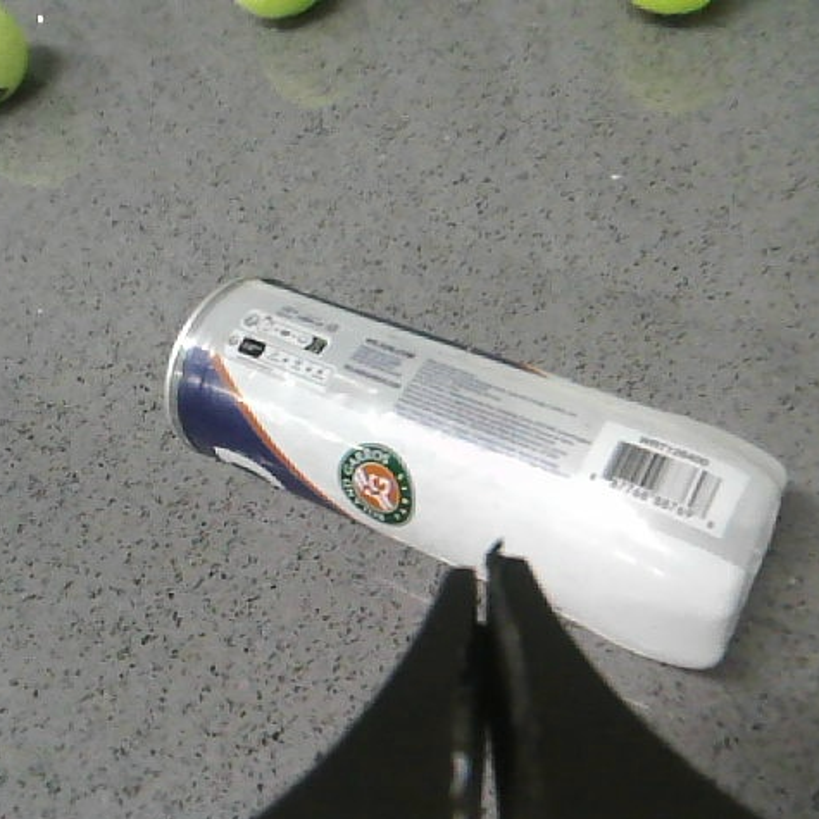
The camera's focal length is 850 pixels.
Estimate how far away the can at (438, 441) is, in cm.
28.4
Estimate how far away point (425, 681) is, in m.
0.08
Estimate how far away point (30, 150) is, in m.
0.50
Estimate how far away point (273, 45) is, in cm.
51.7
